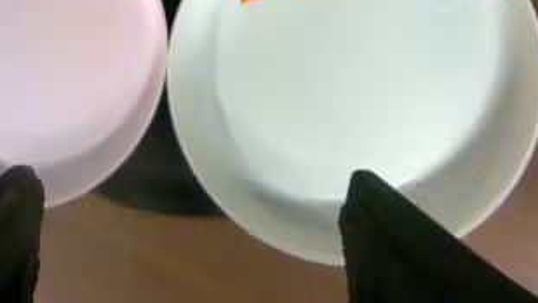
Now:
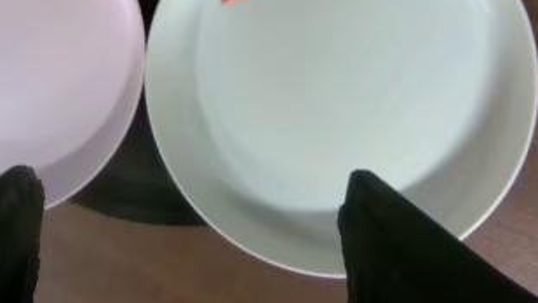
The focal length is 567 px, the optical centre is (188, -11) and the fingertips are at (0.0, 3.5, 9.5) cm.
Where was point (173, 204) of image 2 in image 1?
[191, 196]
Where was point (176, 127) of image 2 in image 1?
[197, 123]
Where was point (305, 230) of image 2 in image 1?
[321, 220]
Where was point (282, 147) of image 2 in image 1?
[299, 141]
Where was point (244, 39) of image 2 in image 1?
[262, 38]
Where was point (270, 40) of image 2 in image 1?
[288, 40]
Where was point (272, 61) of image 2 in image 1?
[289, 60]
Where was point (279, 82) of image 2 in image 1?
[296, 80]
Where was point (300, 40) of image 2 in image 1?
[316, 40]
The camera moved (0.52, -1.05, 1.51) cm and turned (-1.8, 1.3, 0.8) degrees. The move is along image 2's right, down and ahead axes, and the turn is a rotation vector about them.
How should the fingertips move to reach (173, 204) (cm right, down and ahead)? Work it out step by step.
Same point in image 1: (191, 196)
Lens distortion: small
Corrected for the turn = (191, 196) rotated by (1.8, -1.3, -0.8) degrees = (181, 176)
Parallax in y = 176 - 204 = -28 px
Pixels from centre = 176 - (-11) = 187 px
Depth = (focal length * move down - pixels from centre * move ahead) / parallax = (567 * (-1.05) - 187 * 1.51) / (-28) = (-595.35 - 282.37) / (-28) = -877.72 / (-28) = 31.3 cm
Right of the camera = (x - centre x) * depth / focal length = (173 - 188) * 31.3 / 567 = -0.8 cm
Down from the camera = (y - centre y) * depth / focal length = (204 - (-11)) * 31.3 / 567 = 11.9 cm
From the fingertips = (right, down, depth) - fingertips = (-0.8, 11.9, 31.3) - (0.0, 3.5, 9.5) = (-0.8, 8.4, 21.8) cm
Between the fingers? no
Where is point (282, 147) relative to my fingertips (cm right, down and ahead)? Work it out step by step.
Same point in image 1: (299, 141)
Lens distortion: small
Corrected for the turn = (299, 141) rotated by (1.8, -1.3, -0.8) degrees = (287, 120)
Parallax in y = 120 - 147 = -27 px
Pixels from centre = 120 - (-11) = 131 px
Depth = (focal length * move down - pixels from centre * move ahead) / parallax = (567 * (-1.05) - 131 * 1.51) / (-27) = (-595.35 - 197.81) / (-27) = -793.16 / (-27) = 29.4 cm
Right of the camera = (x - centre x) * depth / focal length = (282 - 188) * 29.4 / 567 = 4.9 cm
Down from the camera = (y - centre y) * depth / focal length = (147 - (-11)) * 29.4 / 567 = 8.2 cm
From the fingertips = (right, down, depth) - fingertips = (4.9, 8.2, 29.4) - (0.0, 3.5, 9.5) = (4.9, 4.7, 19.9) cm
Between the fingers? no
